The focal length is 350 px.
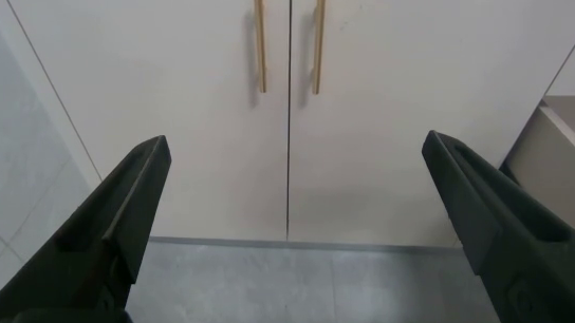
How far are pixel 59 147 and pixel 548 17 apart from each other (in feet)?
2.60

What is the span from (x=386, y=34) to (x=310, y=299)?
2.078 ft

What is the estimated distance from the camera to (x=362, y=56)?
0.50 meters

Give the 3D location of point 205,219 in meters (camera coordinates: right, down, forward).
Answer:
(-0.191, 0.131, 0.775)

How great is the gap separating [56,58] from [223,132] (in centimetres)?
28.0

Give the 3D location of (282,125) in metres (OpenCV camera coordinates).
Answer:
(-0.011, -0.063, 0.587)

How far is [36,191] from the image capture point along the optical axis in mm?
556

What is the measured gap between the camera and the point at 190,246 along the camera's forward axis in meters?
0.93

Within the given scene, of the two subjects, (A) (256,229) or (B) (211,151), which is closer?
(B) (211,151)

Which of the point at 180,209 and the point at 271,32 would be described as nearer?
the point at 271,32

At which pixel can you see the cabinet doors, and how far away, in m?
(189, 147), 0.623 m

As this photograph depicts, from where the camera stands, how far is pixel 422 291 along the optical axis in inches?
34.01

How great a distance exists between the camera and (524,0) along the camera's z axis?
44.2 centimetres

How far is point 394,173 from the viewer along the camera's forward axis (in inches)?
26.27

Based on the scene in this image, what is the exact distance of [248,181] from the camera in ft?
2.25

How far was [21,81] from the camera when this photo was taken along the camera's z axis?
51.4 cm

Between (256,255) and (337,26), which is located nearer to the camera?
(337,26)

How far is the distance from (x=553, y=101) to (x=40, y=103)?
838mm
